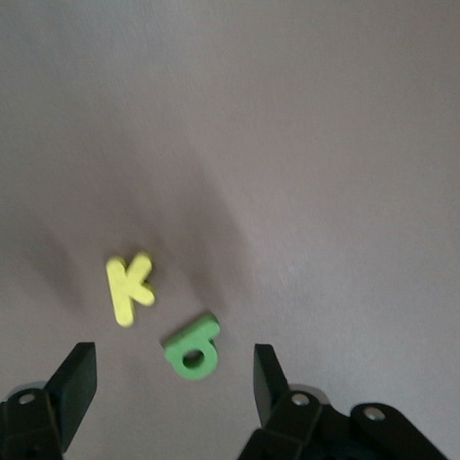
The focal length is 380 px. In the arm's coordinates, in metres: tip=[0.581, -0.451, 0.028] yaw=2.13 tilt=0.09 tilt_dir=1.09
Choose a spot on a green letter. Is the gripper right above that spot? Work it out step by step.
Green letter: pixel (193, 345)
Going straight down, the gripper lands at: (174, 343)
Error right in the image ≈ 0.009 m
Error up in the image ≈ -0.001 m
Image right, in the arm's axes = (cos(yaw), sin(yaw)) = (cos(2.13), sin(2.13)) = (-0.531, 0.848)
Image up, in the arm's axes = (-sin(yaw), cos(yaw)) = (-0.848, -0.531)
Move = error right · image right + error up · image up = 0.009 · (-0.531, 0.848) + (-0.001) · (-0.848, -0.531) = (-0.004, 0.008) m
Target = tip + move = (0.581, -0.451) + (-0.004, 0.008) = (0.577, -0.443) m
Length of the move = √((-0.004)² + 0.008²) = 0.009 m
Lined up (within 0.02 m)? 0.009 < 0.02, so yes
